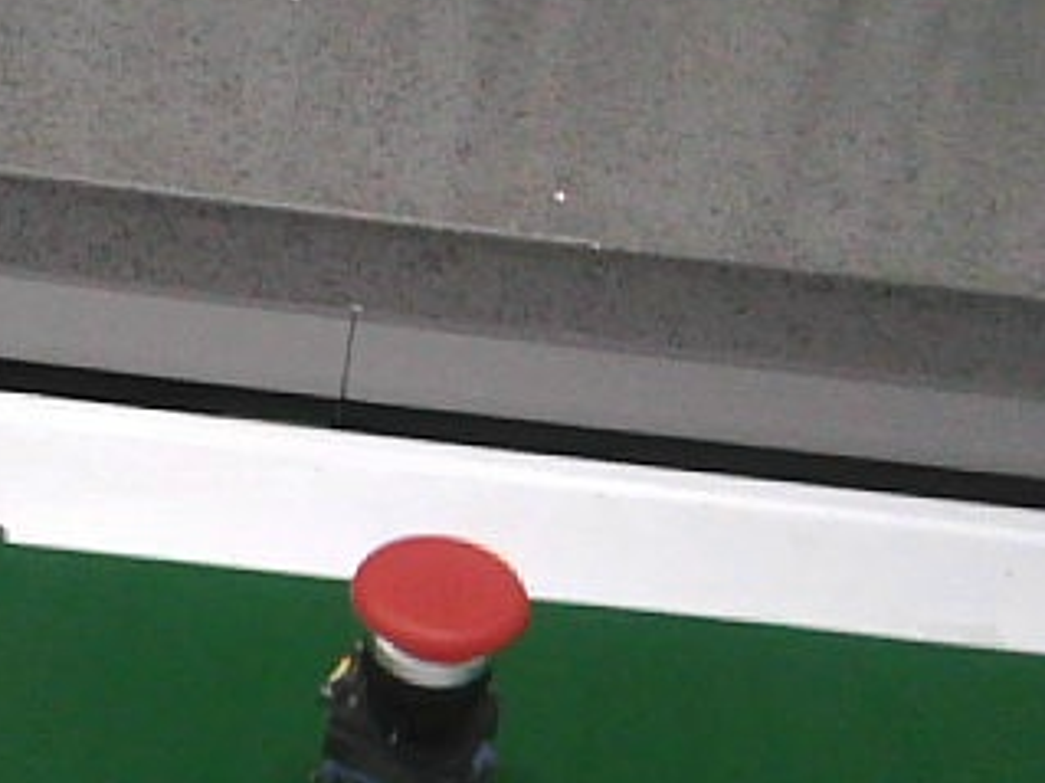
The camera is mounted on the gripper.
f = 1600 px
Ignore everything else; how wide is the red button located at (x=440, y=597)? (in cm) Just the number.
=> 3.7
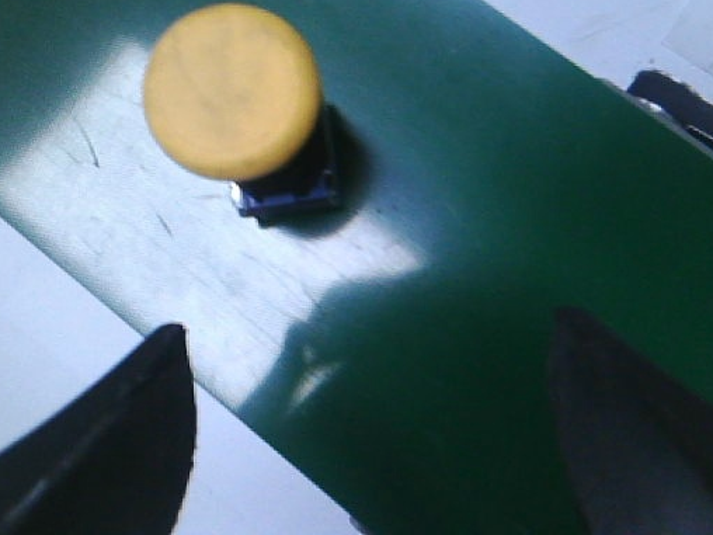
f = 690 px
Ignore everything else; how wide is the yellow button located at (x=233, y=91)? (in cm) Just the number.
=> 3.4
